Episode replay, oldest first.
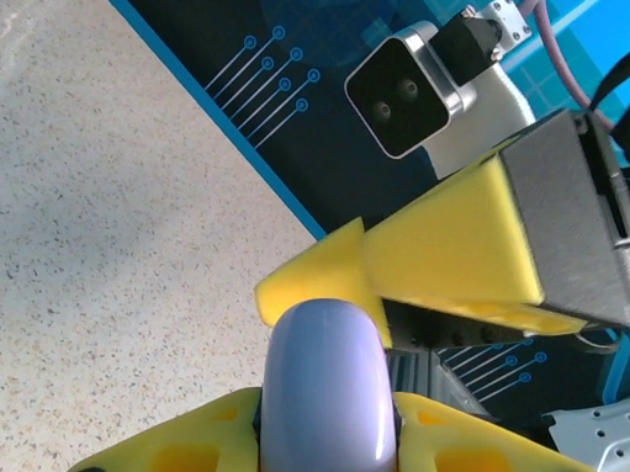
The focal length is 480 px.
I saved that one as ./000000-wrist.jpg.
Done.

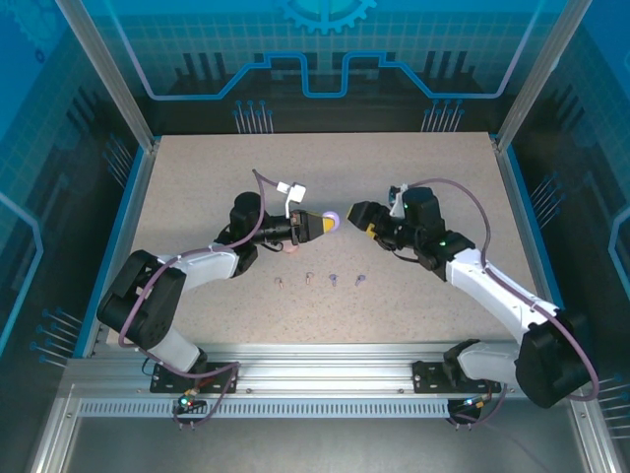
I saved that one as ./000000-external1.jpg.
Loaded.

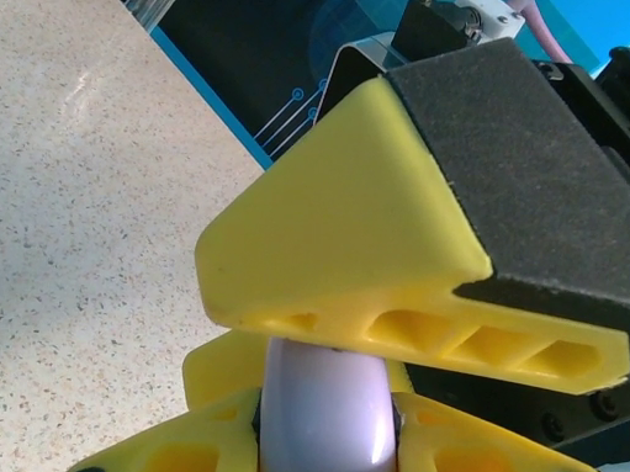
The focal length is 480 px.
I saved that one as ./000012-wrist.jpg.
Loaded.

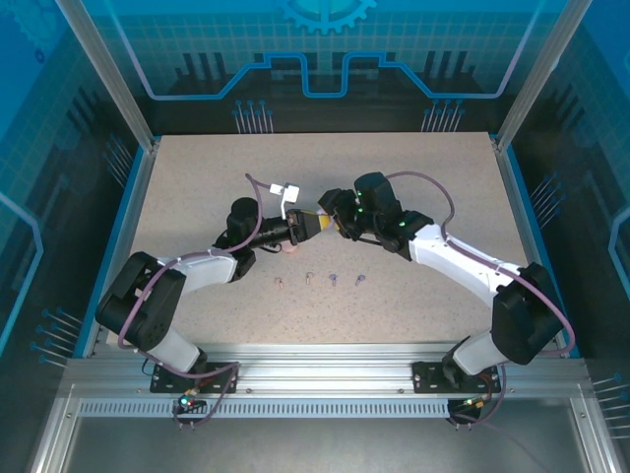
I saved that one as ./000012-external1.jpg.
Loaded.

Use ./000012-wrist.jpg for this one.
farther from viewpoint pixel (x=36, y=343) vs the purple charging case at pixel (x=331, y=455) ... pixel (x=36, y=343)
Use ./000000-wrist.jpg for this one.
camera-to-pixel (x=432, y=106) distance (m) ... 0.19
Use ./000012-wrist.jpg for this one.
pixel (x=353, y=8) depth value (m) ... 0.65
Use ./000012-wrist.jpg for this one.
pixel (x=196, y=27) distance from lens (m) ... 0.73
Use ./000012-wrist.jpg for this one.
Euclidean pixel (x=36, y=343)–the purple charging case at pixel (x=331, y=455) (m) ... 0.27
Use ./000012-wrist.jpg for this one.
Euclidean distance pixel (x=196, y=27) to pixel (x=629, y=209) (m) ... 0.77
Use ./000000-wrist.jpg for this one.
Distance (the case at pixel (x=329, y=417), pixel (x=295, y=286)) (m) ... 0.12
